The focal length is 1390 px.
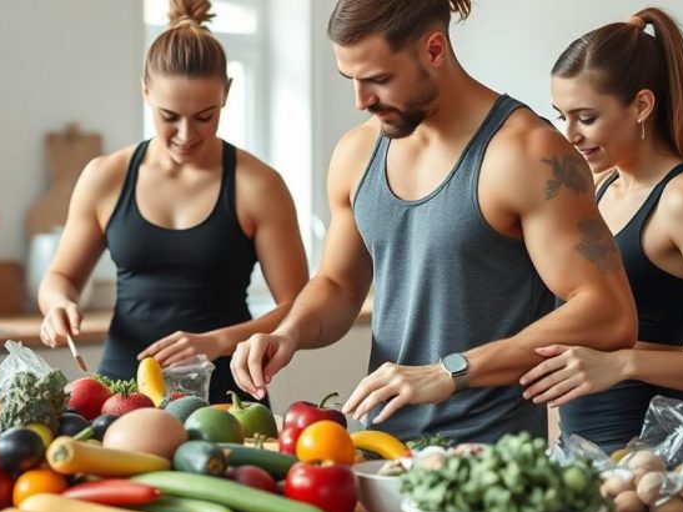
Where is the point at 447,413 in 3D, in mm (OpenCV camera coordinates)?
(171, 256, 2271)

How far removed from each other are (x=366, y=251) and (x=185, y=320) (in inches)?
23.3

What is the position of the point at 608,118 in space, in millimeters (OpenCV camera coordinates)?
(466, -242, 2472)

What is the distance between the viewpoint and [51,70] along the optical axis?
535 centimetres

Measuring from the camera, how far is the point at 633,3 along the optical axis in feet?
18.8

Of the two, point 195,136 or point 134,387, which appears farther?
point 195,136

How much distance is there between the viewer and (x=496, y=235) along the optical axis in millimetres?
2192

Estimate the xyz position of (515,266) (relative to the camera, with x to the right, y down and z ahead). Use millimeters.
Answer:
(275, 17, 2237)

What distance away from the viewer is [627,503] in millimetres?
1696

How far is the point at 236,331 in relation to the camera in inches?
110

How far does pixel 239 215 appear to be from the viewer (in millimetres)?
3032

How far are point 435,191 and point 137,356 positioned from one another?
90 centimetres

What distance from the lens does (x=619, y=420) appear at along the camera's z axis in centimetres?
244

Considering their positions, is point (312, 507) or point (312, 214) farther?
point (312, 214)

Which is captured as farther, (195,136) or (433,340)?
(195,136)

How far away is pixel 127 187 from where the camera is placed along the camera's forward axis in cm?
307

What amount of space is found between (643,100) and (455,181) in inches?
18.7

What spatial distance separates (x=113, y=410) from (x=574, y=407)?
2.85 feet

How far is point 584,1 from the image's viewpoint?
5925mm

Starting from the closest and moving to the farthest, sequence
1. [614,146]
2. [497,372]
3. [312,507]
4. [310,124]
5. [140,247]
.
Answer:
1. [312,507]
2. [497,372]
3. [614,146]
4. [140,247]
5. [310,124]

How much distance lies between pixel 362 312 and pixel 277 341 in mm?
3277

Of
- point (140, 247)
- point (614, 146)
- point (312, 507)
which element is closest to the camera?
point (312, 507)

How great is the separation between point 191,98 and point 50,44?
105 inches
